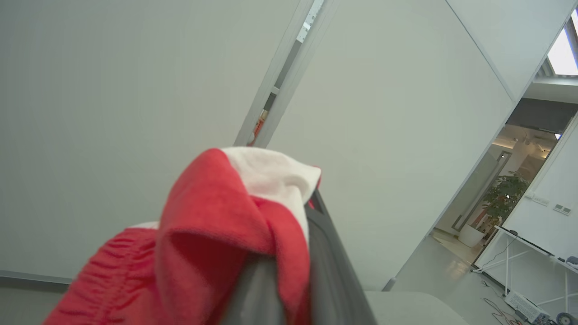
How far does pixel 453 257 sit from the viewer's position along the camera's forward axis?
116.40 inches

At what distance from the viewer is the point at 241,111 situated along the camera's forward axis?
57.1 cm

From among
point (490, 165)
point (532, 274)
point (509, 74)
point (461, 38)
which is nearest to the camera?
point (461, 38)

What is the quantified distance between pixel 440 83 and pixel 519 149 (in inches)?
165.19

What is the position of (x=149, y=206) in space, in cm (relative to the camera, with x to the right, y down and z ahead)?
(-36.6, 11.7, 57.3)

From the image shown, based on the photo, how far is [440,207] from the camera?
1.050m

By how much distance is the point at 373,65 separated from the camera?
64.7cm

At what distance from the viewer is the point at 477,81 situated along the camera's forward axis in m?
0.829

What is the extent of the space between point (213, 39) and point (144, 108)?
0.219 meters

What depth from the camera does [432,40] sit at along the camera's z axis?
2.254ft

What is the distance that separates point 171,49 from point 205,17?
0.101 metres

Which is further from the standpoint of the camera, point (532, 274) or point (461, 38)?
point (532, 274)

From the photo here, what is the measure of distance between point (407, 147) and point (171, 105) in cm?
78.5

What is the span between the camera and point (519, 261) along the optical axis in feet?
7.896

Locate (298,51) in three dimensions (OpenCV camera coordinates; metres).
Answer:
(0.026, -0.283, 0.563)

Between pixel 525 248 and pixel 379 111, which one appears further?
pixel 525 248

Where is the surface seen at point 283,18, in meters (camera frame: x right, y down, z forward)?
(-0.012, -0.342, 0.520)

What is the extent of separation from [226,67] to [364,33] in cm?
38.9

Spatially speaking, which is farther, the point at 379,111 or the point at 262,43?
the point at 379,111

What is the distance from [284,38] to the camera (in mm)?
539

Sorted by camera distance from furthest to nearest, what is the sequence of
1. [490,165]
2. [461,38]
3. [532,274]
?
1. [490,165]
2. [532,274]
3. [461,38]

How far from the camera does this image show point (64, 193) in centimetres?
49.1

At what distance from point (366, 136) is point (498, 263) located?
3248 mm
